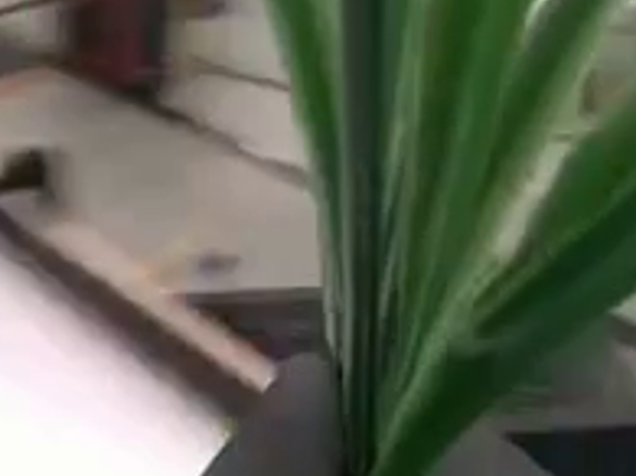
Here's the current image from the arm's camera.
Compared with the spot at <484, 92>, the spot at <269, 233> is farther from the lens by two hundred twenty centimetres.
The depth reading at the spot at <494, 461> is eight centimetres.
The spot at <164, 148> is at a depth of two hundred sixty-two centimetres.
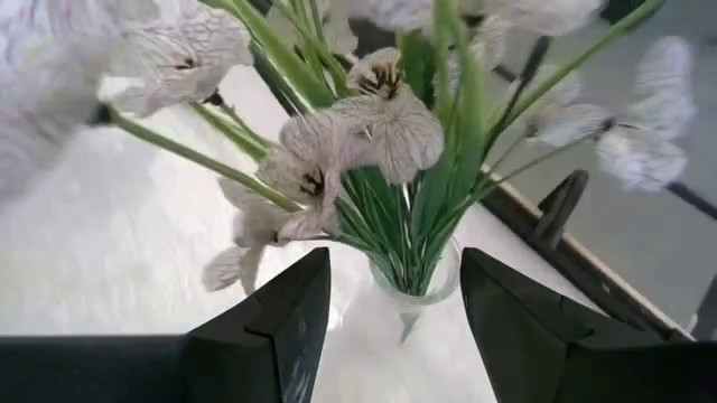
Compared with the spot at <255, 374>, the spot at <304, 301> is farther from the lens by two centimetres.
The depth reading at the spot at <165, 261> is twenty-nine centimetres.
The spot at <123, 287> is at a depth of twenty-eight centimetres.
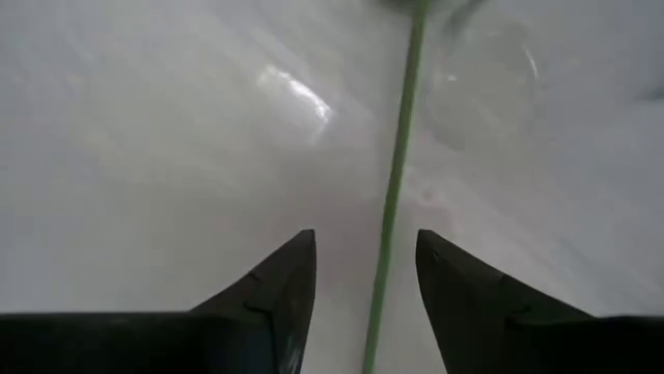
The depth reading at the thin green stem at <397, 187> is twelve centimetres.
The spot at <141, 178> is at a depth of twelve centimetres.
